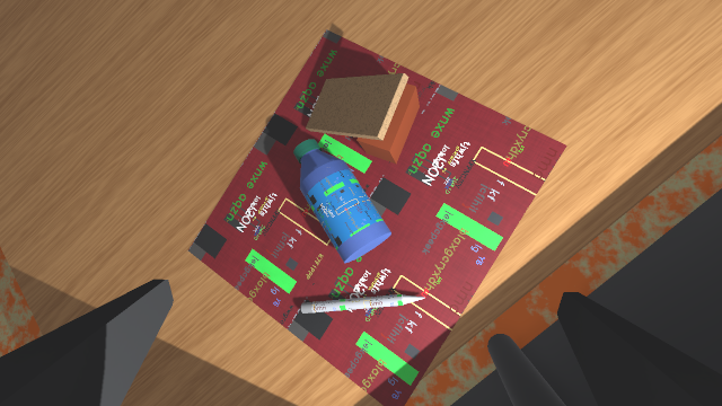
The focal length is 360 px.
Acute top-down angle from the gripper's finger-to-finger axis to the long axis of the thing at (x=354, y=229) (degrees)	56°
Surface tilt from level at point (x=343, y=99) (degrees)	34°
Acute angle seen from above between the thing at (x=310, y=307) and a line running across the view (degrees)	6°
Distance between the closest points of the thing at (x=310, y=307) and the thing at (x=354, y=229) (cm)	4.2 cm
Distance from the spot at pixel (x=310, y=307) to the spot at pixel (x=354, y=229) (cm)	11.5 cm
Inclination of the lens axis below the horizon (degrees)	75°
